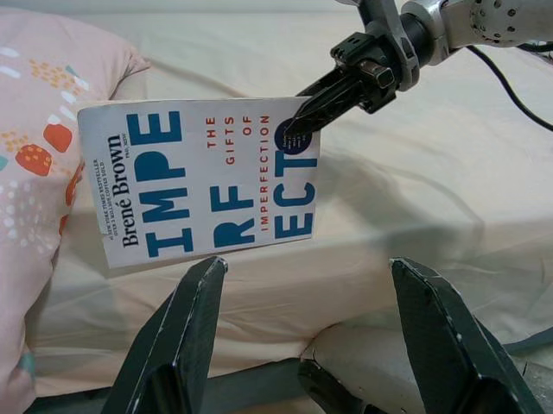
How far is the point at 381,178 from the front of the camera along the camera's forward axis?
0.422 metres

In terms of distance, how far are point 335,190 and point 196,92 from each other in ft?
0.996

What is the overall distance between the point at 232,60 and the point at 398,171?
0.402 meters

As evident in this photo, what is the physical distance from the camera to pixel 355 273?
1.225 feet

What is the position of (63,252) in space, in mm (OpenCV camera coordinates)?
(-194, 42, 316)

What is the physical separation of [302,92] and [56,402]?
1.248 feet

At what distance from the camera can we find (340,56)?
0.285 m

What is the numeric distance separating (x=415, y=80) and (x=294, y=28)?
2.023ft

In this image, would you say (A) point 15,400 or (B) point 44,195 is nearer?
(A) point 15,400

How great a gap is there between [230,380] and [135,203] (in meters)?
0.269

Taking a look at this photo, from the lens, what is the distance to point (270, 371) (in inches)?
17.31

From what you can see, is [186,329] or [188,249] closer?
[186,329]

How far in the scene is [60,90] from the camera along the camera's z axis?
0.410m

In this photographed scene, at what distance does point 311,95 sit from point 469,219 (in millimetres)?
233

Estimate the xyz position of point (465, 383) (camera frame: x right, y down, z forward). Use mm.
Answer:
(36, 34, 68)

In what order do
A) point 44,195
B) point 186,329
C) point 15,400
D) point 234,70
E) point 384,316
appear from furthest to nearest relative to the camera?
point 234,70
point 384,316
point 44,195
point 15,400
point 186,329

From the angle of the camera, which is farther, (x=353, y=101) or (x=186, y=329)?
(x=353, y=101)

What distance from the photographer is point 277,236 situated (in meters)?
0.338

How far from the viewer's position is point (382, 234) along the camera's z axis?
36.5 centimetres

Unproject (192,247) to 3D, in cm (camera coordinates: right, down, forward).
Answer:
(-7.7, 3.7, 31.2)

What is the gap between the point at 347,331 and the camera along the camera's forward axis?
391 millimetres

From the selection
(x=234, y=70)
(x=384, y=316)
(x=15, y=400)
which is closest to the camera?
(x=15, y=400)

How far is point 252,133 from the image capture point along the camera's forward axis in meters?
0.292
